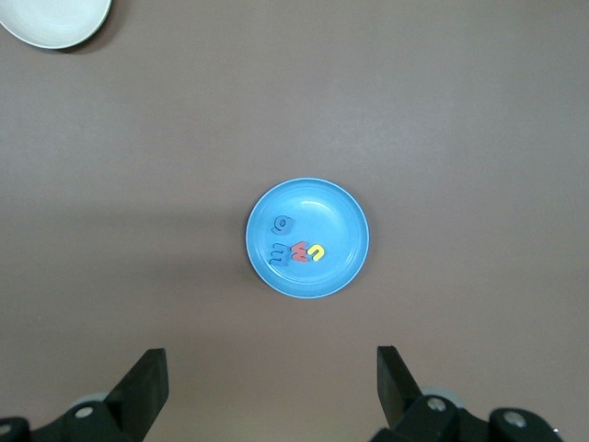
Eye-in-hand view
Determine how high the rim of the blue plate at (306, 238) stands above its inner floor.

1.6cm

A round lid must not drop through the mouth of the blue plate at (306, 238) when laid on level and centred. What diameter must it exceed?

18.5cm

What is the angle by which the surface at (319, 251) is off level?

2 degrees

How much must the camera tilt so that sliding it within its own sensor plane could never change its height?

8 degrees

